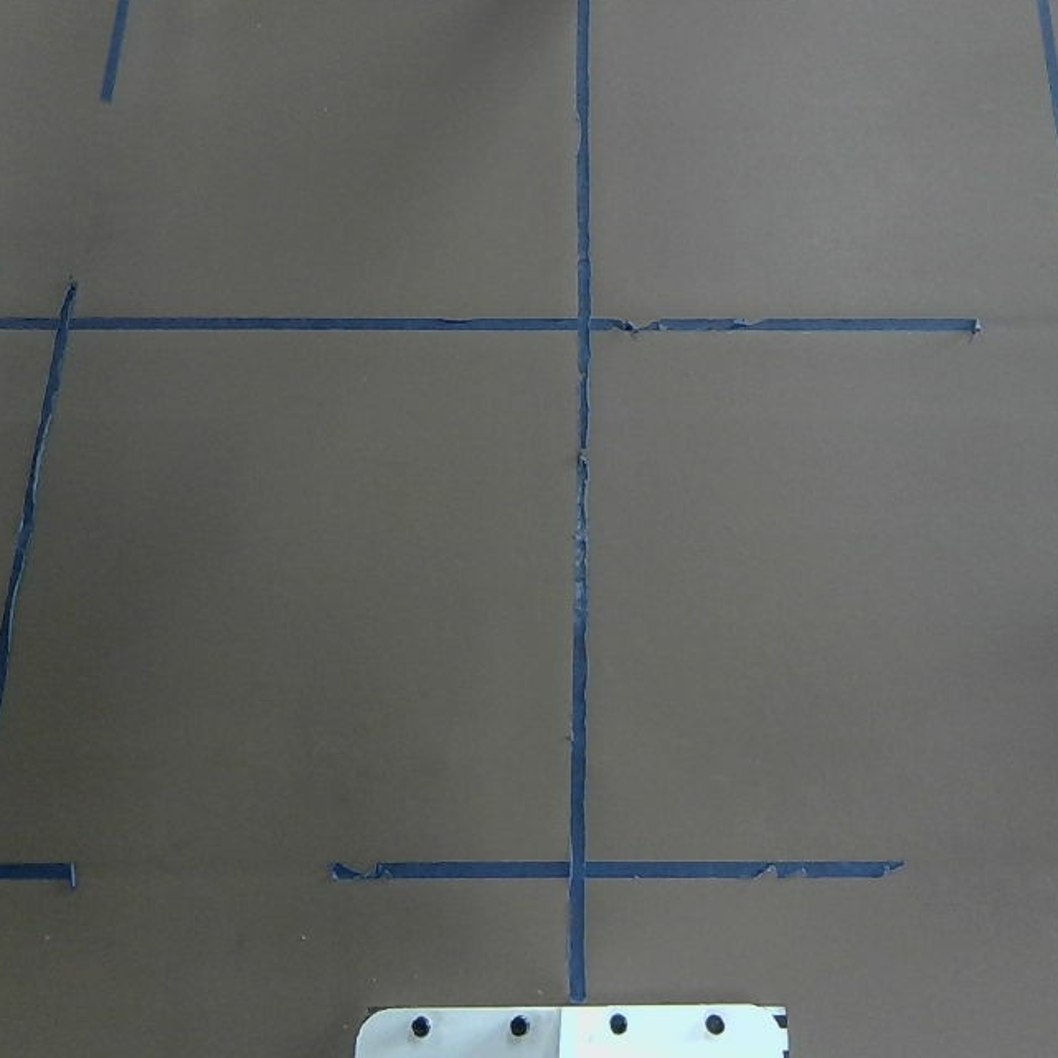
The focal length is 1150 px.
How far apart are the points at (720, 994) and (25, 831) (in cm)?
46.5
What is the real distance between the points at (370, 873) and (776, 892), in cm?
26.6
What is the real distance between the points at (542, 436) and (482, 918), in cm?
33.7
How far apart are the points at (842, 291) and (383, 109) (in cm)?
41.2
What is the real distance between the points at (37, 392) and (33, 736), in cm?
25.8
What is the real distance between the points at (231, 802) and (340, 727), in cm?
8.4
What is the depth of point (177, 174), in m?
0.938
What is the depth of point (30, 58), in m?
0.980
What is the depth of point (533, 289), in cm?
90.2
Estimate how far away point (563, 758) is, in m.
0.781
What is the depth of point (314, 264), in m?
0.919
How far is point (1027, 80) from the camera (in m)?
0.982
